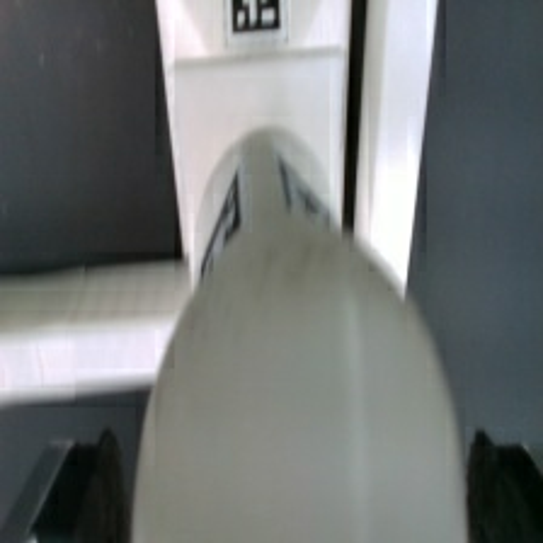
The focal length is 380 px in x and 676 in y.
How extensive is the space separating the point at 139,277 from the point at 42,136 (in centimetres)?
6.1

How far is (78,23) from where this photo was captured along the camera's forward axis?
177 mm

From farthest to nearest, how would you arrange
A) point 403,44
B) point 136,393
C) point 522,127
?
point 136,393
point 522,127
point 403,44

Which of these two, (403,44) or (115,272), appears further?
(115,272)

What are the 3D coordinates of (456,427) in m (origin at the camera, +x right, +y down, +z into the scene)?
(0.128, 0.064, 0.272)

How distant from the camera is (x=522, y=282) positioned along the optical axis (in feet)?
0.780

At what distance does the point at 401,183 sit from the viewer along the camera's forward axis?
0.178m

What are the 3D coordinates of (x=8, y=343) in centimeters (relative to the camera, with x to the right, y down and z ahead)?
(-13.3, 2.1, 19.1)

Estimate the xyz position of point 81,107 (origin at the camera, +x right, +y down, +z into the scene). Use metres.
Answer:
(-0.095, -0.044, 0.189)

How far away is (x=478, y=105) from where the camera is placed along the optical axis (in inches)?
7.91

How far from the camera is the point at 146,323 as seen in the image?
19.3 cm

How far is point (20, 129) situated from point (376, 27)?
6.79 inches

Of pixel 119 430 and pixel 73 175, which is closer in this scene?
pixel 73 175

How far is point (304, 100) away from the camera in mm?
132

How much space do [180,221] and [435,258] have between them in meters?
0.149

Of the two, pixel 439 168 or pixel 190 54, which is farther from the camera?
pixel 439 168

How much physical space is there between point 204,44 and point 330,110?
65 mm

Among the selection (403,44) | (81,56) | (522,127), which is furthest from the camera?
(522,127)

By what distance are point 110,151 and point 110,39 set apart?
0.105 ft

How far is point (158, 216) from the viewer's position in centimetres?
20.9

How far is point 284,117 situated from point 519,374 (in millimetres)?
219

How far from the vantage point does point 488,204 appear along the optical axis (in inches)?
8.65

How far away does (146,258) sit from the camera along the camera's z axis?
8.52 inches
